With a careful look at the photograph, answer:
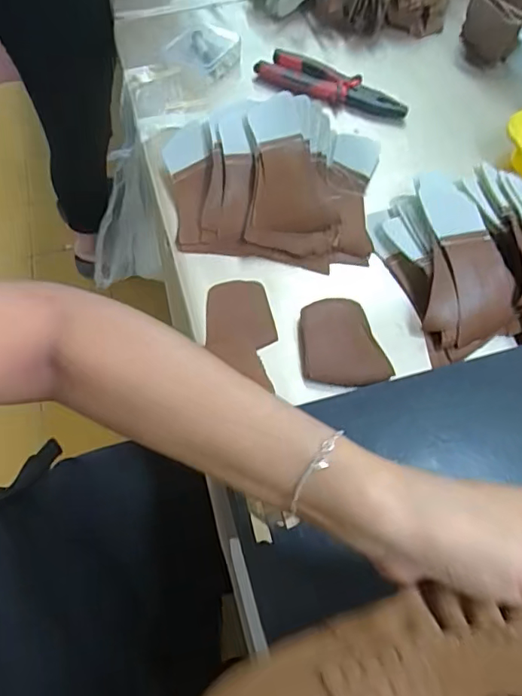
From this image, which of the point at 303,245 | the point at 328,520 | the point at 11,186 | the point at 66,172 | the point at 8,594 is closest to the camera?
the point at 328,520

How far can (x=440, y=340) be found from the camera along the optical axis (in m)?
0.429

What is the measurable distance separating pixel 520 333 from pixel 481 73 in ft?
1.189

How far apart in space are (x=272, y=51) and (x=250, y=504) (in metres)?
0.544

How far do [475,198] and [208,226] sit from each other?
245 mm

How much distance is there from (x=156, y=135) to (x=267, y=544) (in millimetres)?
439

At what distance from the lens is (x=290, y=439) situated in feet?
0.788

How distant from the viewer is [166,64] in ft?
1.972

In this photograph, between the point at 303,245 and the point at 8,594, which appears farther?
the point at 303,245

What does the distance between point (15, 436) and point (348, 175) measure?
1.678ft

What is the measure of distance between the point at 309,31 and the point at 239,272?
1.252 feet

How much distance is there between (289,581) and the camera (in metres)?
0.327

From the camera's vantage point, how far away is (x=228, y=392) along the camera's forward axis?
254mm

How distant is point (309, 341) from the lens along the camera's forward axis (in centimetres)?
43.1

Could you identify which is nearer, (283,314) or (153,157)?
(283,314)

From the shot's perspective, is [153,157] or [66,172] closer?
[153,157]

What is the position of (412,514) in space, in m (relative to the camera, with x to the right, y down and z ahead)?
(0.063, 0.069, 0.215)

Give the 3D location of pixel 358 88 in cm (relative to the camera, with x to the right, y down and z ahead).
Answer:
(11.1, -29.5, 56.6)

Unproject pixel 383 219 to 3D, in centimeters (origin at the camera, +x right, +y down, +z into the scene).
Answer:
(11.8, -12.5, 48.8)

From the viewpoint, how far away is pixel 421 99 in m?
0.597

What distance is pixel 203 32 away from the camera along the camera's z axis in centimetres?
60.5

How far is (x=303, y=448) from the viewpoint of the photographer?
0.237 metres

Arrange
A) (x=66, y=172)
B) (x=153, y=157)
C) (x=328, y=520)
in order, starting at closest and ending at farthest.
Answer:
(x=328, y=520), (x=153, y=157), (x=66, y=172)
